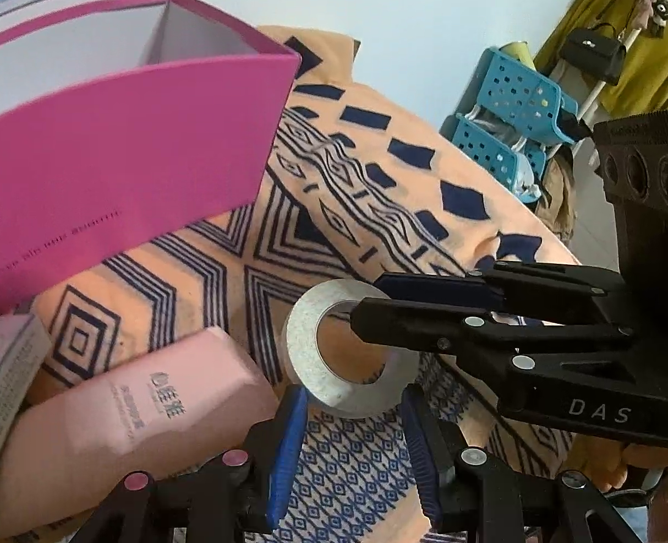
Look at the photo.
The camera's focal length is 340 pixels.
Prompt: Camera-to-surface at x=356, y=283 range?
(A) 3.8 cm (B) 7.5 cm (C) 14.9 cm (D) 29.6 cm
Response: (C)

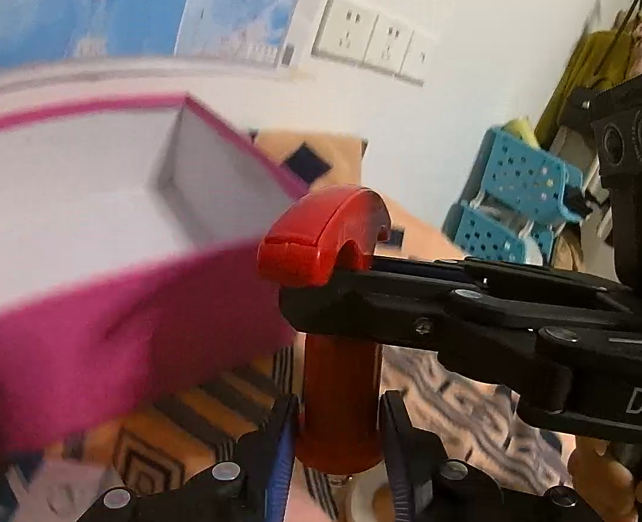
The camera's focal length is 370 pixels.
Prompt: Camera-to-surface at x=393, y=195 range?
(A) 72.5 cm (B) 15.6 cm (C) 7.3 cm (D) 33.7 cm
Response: (A)

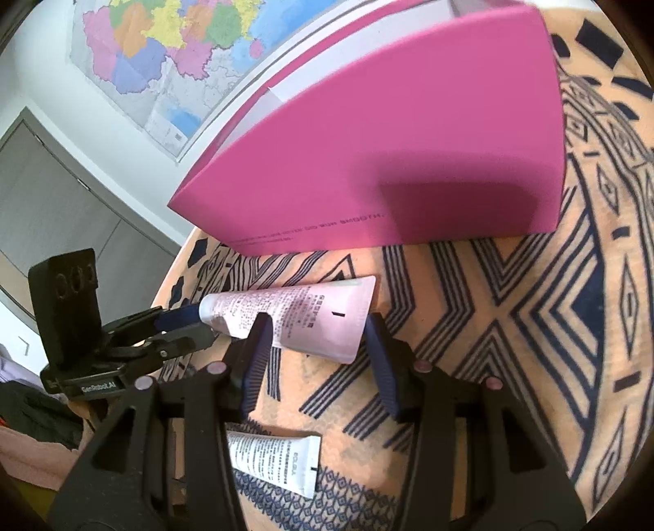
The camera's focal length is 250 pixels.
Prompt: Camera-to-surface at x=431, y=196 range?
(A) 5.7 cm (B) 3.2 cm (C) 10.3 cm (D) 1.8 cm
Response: (C)

